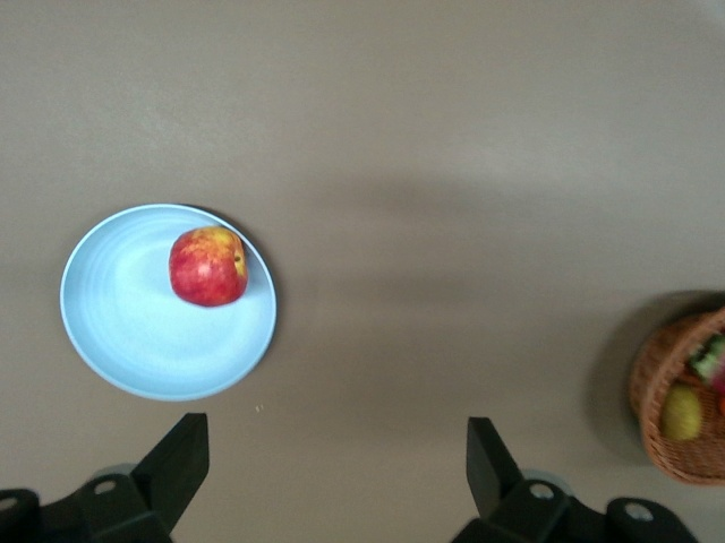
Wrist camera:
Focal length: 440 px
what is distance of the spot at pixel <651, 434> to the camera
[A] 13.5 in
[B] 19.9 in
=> B
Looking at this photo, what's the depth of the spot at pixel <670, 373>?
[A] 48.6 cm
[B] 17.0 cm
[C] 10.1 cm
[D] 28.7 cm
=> A
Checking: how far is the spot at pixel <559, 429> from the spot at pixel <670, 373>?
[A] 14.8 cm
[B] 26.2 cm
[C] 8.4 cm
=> A
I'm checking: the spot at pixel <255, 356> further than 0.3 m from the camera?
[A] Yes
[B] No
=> A
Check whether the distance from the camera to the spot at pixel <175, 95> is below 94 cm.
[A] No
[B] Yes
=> B
